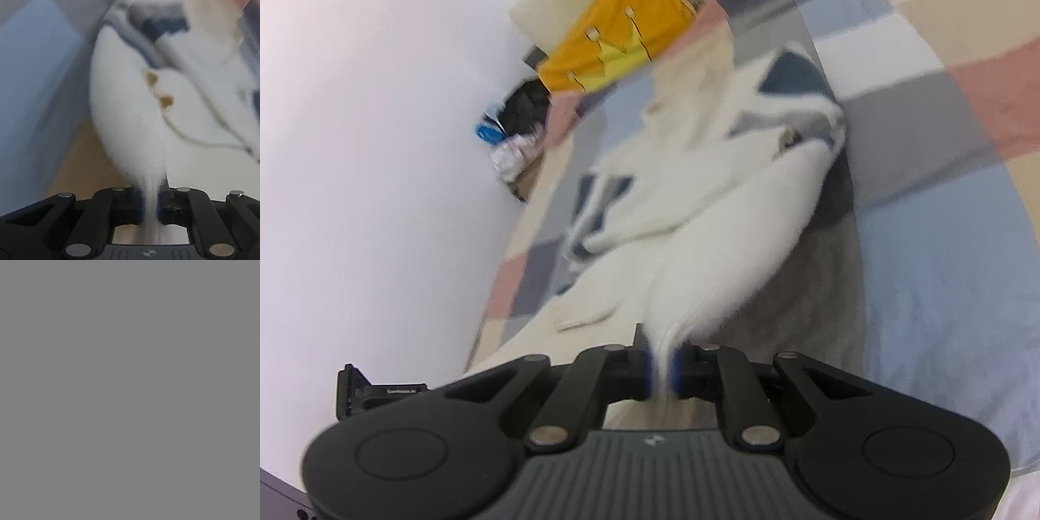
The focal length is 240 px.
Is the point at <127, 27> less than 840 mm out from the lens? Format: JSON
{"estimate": true}
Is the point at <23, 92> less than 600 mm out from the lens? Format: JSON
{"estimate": true}
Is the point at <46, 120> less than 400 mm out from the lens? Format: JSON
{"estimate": true}
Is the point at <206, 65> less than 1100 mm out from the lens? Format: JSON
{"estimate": true}
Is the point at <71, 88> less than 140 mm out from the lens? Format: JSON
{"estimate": false}
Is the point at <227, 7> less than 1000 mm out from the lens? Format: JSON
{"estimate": true}
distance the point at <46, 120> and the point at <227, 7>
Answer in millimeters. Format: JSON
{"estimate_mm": 749}
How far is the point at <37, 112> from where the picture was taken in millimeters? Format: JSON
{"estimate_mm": 266}
